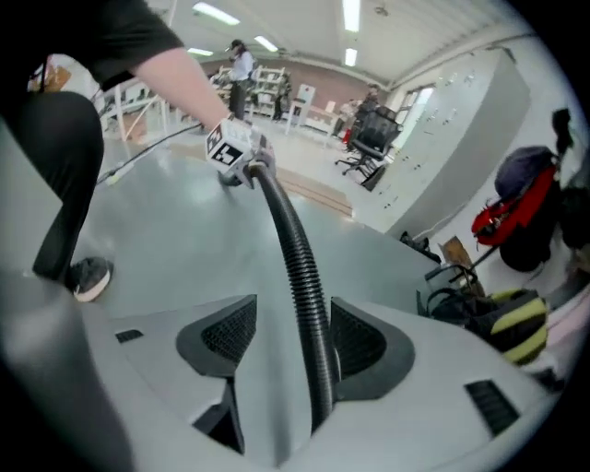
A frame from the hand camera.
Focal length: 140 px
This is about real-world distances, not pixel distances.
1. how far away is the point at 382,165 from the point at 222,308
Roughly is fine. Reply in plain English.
The vector from the point at 222,308 to the point at 382,165 has a length of 211 centimeters.
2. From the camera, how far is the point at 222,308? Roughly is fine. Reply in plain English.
The camera sees the point at 222,308 at a depth of 7 centimeters.
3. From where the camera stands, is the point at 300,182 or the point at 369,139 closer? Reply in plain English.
Looking at the point at 300,182 and the point at 369,139, what sits nearer the lens is the point at 300,182.
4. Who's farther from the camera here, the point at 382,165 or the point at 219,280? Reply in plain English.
Between the point at 382,165 and the point at 219,280, the object deeper in the scene is the point at 382,165.
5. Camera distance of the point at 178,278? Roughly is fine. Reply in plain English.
Measured from the camera, the point at 178,278 is 31 centimeters away.
